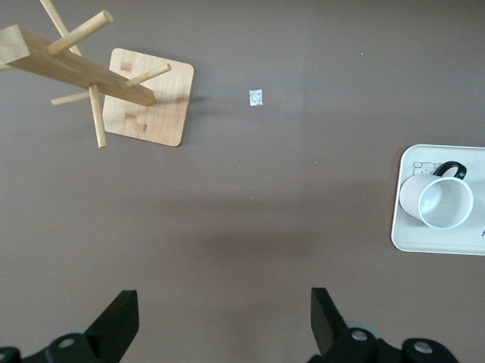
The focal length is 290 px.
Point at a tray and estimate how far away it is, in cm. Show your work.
Location: (411, 236)
Endpoints: (437, 253), (442, 145)
Span in the image = √((442 - 437)² + (253 - 145)²) = 108 px
Real span ≈ 22.1 cm
Distance from the camera = focal length · real span / span in the image = 290 · 22.1 / 108 = 59.3 cm
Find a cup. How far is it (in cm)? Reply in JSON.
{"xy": [438, 200], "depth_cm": 59.1}
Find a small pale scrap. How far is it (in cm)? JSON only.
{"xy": [255, 94], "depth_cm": 56.7}
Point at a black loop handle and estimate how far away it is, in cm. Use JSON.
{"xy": [445, 166], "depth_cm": 55.5}
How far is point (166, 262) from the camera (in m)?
0.624
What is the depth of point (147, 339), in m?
0.654
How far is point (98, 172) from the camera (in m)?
0.598
